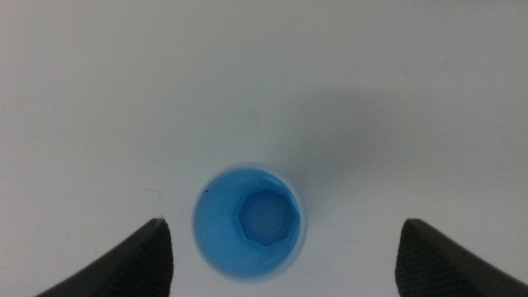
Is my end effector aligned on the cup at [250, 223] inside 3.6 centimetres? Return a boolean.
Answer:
False
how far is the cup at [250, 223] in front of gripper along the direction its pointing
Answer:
16.3 centimetres.
